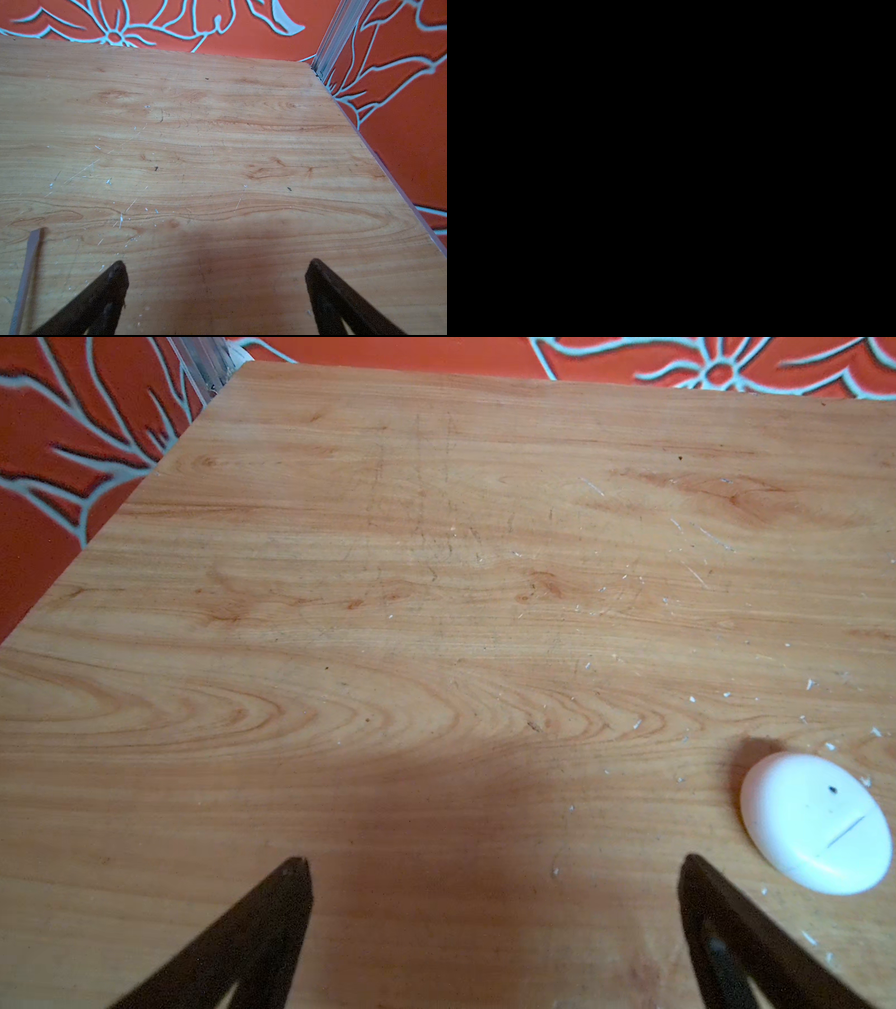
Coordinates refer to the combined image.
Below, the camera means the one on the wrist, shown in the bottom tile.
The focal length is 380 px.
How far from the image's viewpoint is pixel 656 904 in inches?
5.50

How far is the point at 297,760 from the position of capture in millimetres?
183

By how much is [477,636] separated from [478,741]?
5.7 centimetres

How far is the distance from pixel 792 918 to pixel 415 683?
0.595 feet

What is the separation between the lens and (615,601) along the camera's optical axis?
0.211 meters

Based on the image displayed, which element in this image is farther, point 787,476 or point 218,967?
point 787,476

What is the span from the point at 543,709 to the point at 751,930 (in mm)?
121

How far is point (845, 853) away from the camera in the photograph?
0.124 m

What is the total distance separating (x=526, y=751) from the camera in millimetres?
174

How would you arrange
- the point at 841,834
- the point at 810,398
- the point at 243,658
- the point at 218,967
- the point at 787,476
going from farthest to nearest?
1. the point at 810,398
2. the point at 787,476
3. the point at 243,658
4. the point at 841,834
5. the point at 218,967

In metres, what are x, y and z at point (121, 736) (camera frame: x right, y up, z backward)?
(-0.151, -0.027, -0.197)

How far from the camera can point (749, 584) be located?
209 mm

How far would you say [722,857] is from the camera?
14.4cm

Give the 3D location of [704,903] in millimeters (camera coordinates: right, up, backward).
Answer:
(58, -49, -80)

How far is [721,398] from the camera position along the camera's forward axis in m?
0.313

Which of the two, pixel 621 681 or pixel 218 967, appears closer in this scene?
pixel 218 967

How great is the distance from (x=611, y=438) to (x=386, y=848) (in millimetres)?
321

